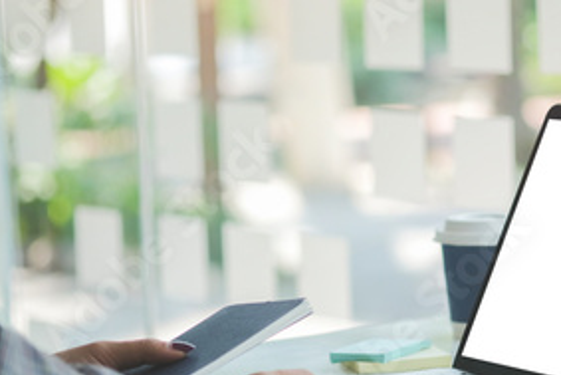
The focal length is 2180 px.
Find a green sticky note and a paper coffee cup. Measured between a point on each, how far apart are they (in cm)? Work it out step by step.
Green sticky note: at (379, 350), depth ≈ 170.9 cm
Paper coffee cup: at (466, 260), depth ≈ 184.4 cm
Gap across the image ≈ 10.0 cm
Depth gap = 184.4 - 170.9 = 13.5 cm
Straight-line distance = √(gap across the image² + depth gap²) = √(10.0² + 13.5²) = 16.8 cm
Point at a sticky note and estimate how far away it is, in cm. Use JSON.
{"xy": [403, 362], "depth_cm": 170.0}
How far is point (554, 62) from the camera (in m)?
2.354
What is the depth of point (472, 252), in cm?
184.1
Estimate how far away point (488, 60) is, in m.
2.424
